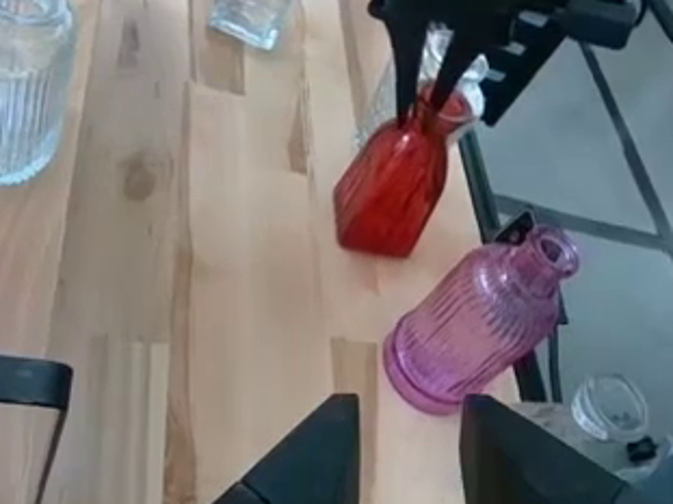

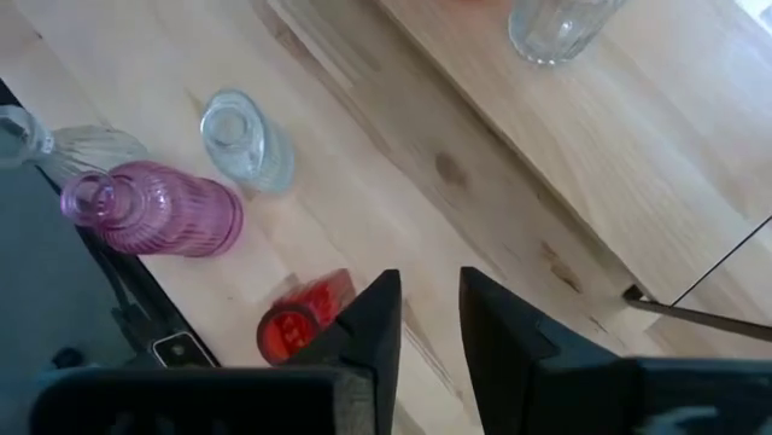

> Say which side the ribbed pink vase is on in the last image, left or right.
left
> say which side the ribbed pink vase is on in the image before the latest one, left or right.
right
